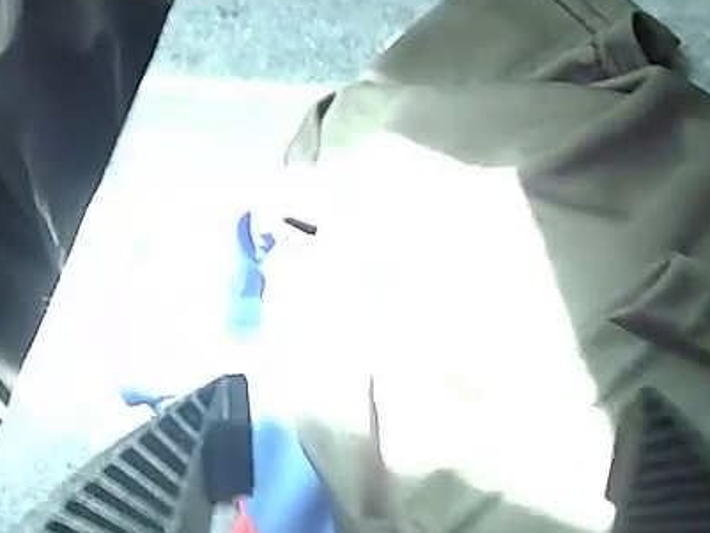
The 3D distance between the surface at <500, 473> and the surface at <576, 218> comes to nine centimetres.
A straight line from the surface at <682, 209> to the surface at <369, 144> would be twelve centimetres long.
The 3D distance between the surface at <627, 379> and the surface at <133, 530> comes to sixteen centimetres.
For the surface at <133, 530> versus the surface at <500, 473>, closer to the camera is the surface at <133, 530>.
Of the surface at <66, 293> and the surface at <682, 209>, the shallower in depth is the surface at <682, 209>.
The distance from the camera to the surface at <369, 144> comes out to thirty-two centimetres.
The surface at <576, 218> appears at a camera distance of twenty-six centimetres.
